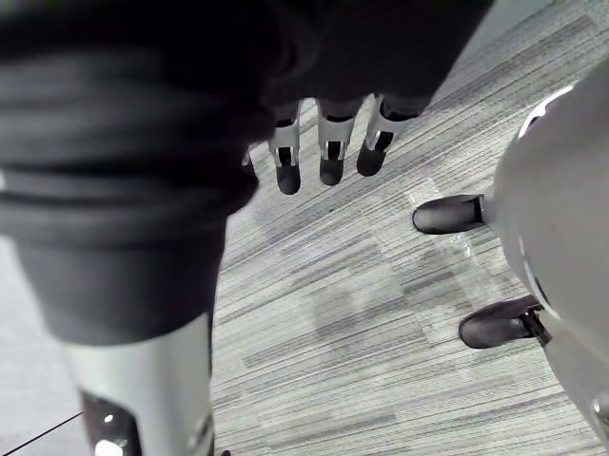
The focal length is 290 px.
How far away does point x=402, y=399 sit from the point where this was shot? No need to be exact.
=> 25 inches
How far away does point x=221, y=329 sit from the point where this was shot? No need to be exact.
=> 33 inches
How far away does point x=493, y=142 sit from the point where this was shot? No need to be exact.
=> 21 inches
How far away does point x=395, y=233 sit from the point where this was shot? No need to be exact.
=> 24 inches
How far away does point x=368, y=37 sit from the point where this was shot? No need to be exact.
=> 2 inches
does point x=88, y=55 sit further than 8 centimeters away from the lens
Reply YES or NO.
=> NO
